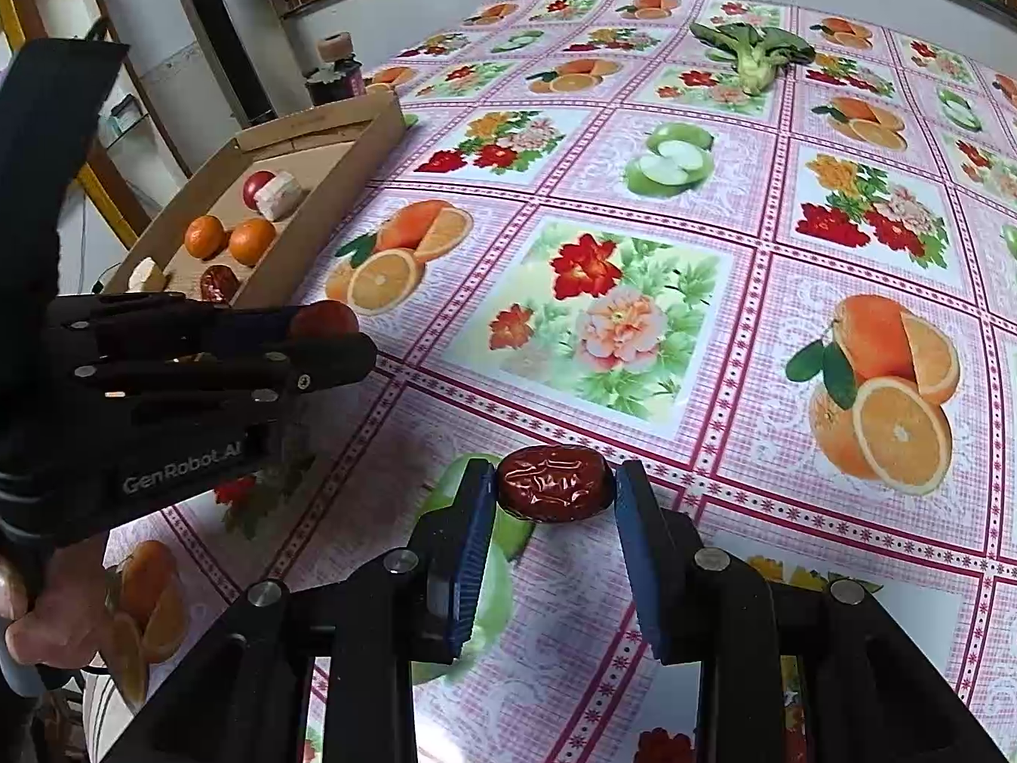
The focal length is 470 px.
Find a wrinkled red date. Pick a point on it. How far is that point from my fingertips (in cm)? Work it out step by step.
Where the fingertips would meet: pixel (555, 481), depth: about 12.9 cm
Wrinkled red date: pixel (555, 485), depth: about 11.4 cm
Forward = object depth - fingertip depth = 11.4 - 12.9 = -1.5 cm
Right of the fingertips: about 0.0 cm
Down from the fingertips: about -0.3 cm
Straight-line distance = sqrt(forward^2 + right^2 + down^2) = sqrt((-1.5)^2 + 0.0^2 + (-0.3)^2) = 1.5 cm
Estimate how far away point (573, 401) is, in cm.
17.0
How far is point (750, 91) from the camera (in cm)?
29.5
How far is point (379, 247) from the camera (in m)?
0.25
